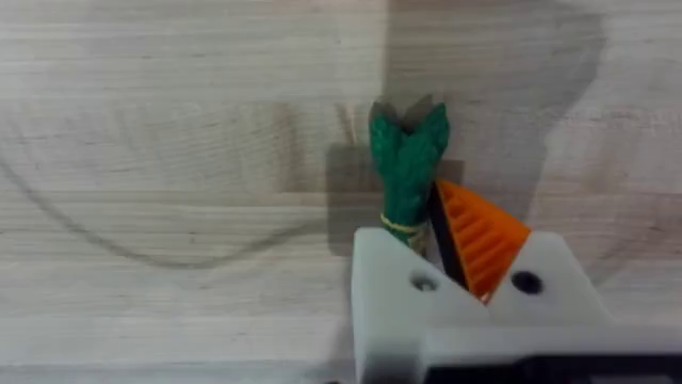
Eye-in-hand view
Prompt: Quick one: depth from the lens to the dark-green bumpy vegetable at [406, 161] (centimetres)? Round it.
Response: The dark-green bumpy vegetable at [406, 161] has a depth from the camera of 17 centimetres.

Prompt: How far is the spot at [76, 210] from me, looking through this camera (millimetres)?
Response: Seen from the camera, the spot at [76, 210] lies at a depth of 202 millimetres.

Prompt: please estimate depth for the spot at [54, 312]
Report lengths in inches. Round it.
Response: Along the camera's viewing axis, the spot at [54, 312] is 9 inches out.

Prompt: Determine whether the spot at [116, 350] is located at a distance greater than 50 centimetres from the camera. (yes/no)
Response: no

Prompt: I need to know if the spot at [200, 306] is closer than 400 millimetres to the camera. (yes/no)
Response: yes

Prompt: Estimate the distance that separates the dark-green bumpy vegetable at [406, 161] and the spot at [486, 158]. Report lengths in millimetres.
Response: The distance separating the dark-green bumpy vegetable at [406, 161] and the spot at [486, 158] is roughly 49 millimetres.

